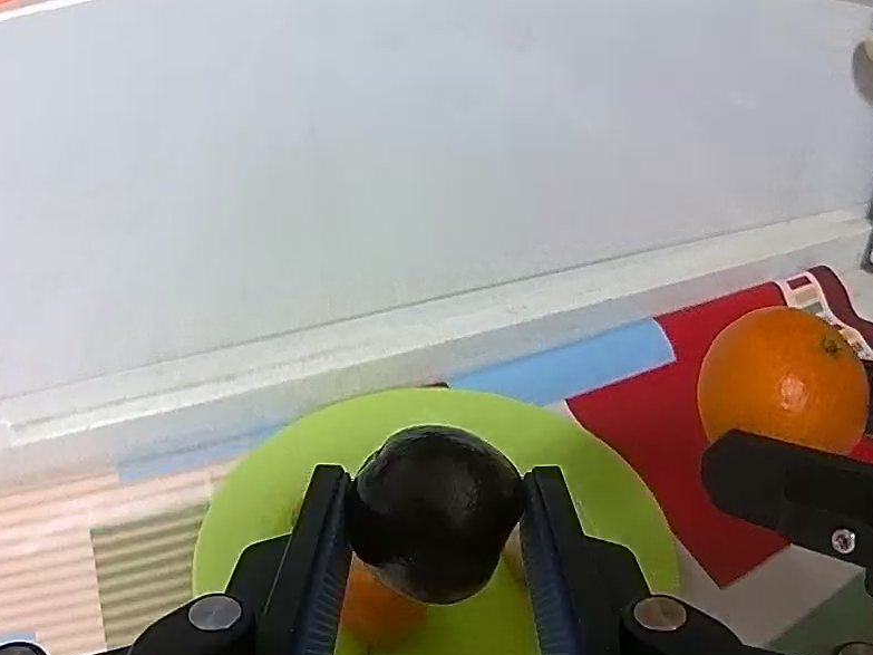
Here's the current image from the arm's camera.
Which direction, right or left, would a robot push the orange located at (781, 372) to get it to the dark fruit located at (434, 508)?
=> Left
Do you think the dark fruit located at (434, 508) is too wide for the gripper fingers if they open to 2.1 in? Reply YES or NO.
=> NO
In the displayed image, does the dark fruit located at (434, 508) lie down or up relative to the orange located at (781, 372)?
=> Down
